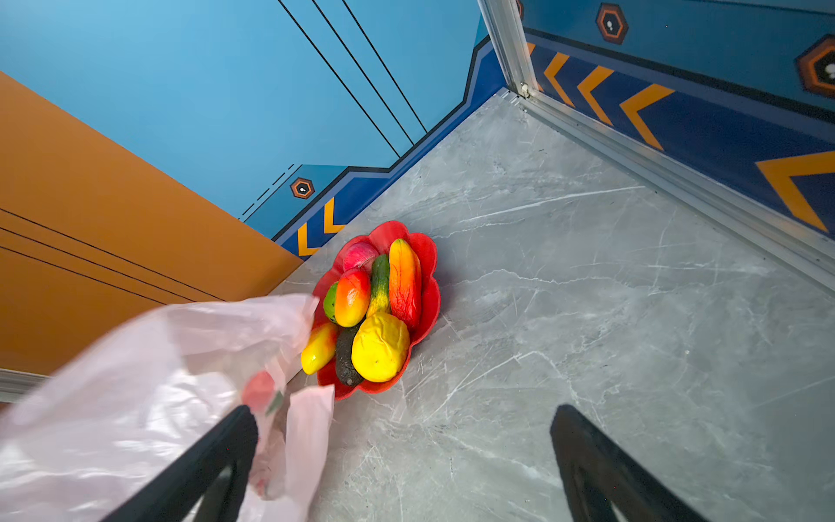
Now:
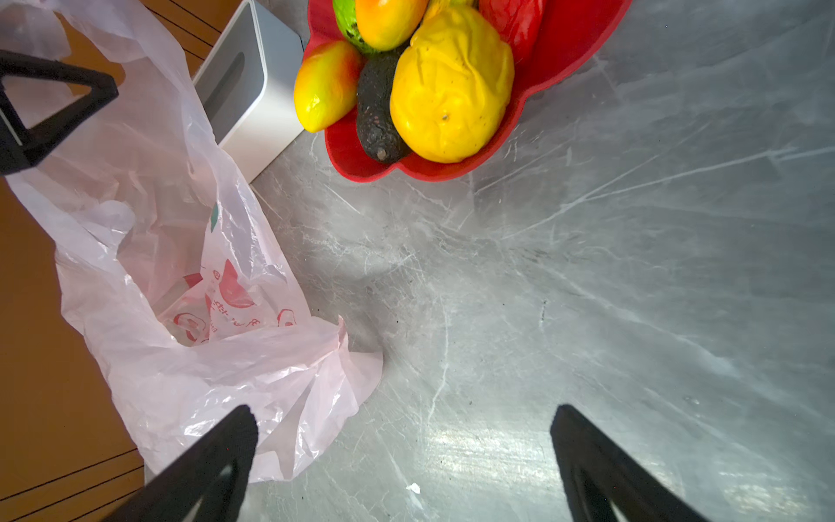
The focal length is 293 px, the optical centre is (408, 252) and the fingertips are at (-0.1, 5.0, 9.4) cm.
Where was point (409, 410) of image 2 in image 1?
out of view
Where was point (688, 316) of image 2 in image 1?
[512, 446]
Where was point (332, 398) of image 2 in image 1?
out of view
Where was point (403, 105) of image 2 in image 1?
[357, 358]
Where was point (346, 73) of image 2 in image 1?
[330, 340]
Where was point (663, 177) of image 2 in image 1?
[483, 373]
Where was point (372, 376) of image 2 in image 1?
out of view
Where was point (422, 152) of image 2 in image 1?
[369, 378]
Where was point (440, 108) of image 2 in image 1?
[373, 358]
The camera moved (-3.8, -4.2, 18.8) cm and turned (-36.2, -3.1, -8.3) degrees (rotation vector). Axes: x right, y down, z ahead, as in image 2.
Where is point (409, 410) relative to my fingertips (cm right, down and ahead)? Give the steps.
In image 1: out of view, so can't triangulate
Depth ≈ 24.4 cm
Right of the camera ≈ 0.1 cm
Down from the camera ≈ 12.3 cm
From the fingertips = (right, down, depth) - fingertips = (0.1, 12.3, 24.4) - (-0.1, 5.0, 9.4) = (0.2, 7.3, 15.0) cm
Would the fingertips close on that exact spot? no
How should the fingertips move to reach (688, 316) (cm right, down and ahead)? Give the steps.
In image 1: (512, 446)
Lens distortion: small
Without the rotation = (512, 446) rotated by (36.2, 3.1, 8.3) degrees = (498, 251)
Parallax in x = 498 - 688 = -190 px
Pixels from centre = 498 - 408 = 90 px
Depth = (focal length × move right - pixels from centre × move ahead) / parallax = (293 × (-3.8) - 90 × 18.8) / (-190) = (-1113.4 - 1692) / (-190) = -2805.4 / (-190) = 14.8 cm
Right of the camera ≈ 14.2 cm
Down from the camera ≈ 3.0 cm
From the fingertips = (right, down, depth) - fingertips = (14.2, 3.0, 14.8) - (-0.1, 5.0, 9.4) = (14.3, -2.0, 5.4) cm
Would the fingertips close on that exact spot? no
